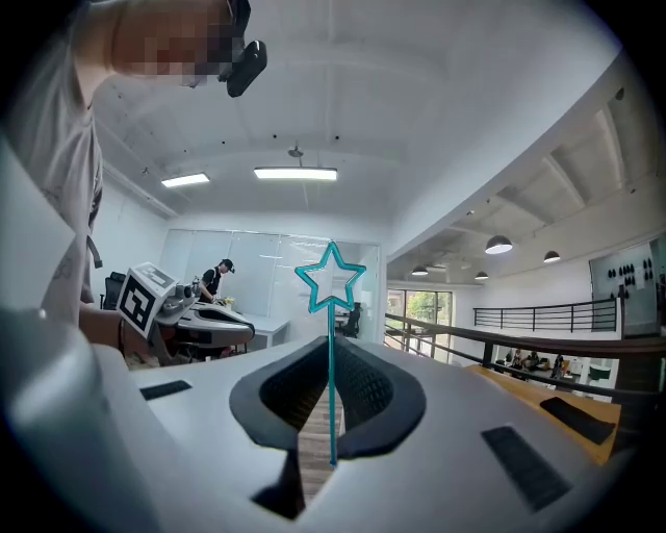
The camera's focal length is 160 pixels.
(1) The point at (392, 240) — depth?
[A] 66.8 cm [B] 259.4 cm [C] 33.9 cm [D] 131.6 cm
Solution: [B]
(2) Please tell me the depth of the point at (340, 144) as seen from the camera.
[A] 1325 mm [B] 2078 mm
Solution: [B]
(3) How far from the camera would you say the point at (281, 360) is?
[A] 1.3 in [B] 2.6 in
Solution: [B]
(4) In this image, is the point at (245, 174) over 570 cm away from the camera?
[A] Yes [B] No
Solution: [B]
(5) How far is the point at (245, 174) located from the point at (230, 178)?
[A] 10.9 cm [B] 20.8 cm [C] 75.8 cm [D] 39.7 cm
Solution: [D]
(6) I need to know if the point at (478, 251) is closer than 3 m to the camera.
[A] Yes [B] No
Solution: [B]
